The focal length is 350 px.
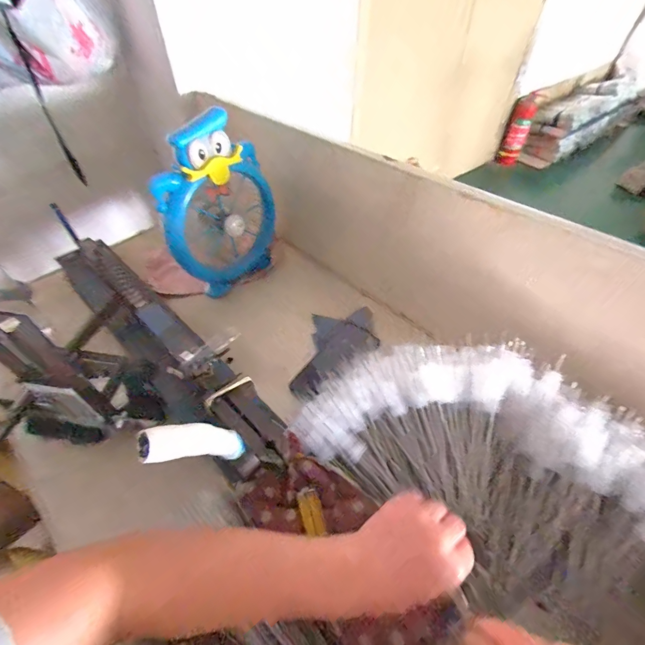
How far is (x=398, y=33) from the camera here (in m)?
1.46

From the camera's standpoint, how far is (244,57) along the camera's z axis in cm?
104.2

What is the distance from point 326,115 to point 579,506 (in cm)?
156.0

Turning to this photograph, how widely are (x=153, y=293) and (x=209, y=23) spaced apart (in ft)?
2.29

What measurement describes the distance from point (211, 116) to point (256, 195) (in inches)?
7.05

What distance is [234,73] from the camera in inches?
40.63

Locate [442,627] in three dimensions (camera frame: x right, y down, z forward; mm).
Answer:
(115, 292, 340)

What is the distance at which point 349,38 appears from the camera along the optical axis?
1344mm

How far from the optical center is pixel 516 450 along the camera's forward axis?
406mm

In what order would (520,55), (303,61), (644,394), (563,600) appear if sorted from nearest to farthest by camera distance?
(563,600) → (644,394) → (303,61) → (520,55)

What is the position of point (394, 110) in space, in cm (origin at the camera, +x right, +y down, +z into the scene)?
(35.0, -103.3, 172.5)

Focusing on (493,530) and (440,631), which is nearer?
(440,631)

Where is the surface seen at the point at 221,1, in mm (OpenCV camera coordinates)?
(-252, -803, 887)

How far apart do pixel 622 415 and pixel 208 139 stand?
2.259ft

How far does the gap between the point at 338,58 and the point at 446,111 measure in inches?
35.22

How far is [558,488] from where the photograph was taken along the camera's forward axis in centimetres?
39.2

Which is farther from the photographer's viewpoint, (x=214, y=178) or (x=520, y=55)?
(x=520, y=55)

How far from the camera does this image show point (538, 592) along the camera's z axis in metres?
0.39

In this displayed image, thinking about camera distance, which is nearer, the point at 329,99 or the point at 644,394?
the point at 644,394

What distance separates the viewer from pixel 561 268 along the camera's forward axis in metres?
0.46

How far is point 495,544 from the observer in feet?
1.33

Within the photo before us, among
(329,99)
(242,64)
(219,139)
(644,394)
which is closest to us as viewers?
(644,394)

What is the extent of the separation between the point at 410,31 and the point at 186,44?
45.05 inches
